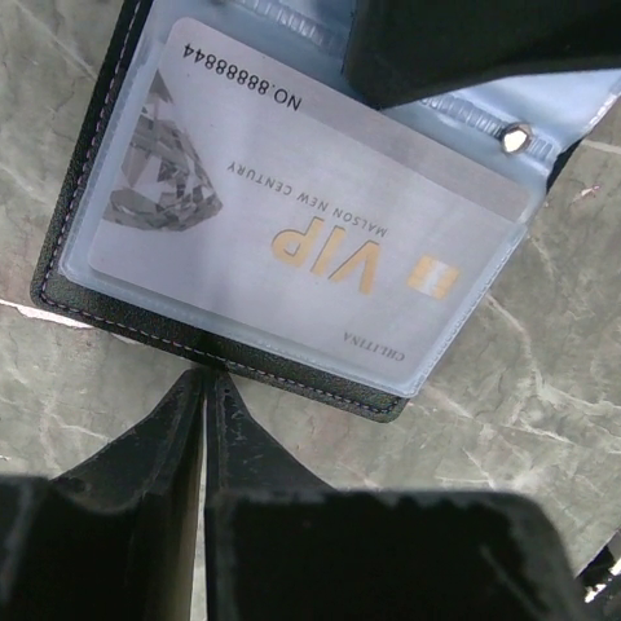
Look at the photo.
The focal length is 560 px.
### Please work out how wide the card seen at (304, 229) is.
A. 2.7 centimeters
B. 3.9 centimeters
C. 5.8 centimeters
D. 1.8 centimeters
C. 5.8 centimeters

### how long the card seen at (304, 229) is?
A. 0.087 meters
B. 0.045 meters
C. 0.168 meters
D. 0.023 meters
A. 0.087 meters

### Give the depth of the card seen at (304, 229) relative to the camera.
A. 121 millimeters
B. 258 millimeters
A. 121 millimeters

